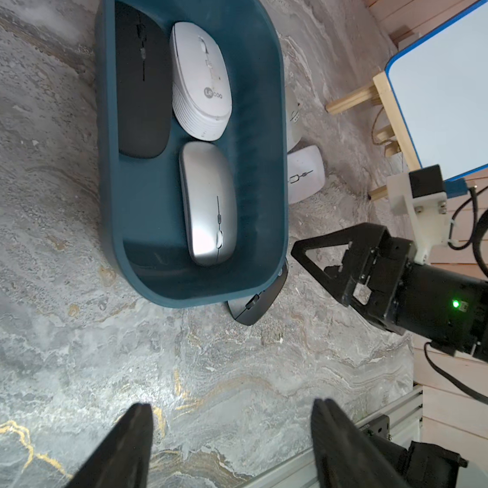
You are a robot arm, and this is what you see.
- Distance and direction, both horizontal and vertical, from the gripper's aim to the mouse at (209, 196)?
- 2.1 centimeters to the left and 0.5 centimeters up
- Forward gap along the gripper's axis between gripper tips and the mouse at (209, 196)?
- 19.3 centimeters
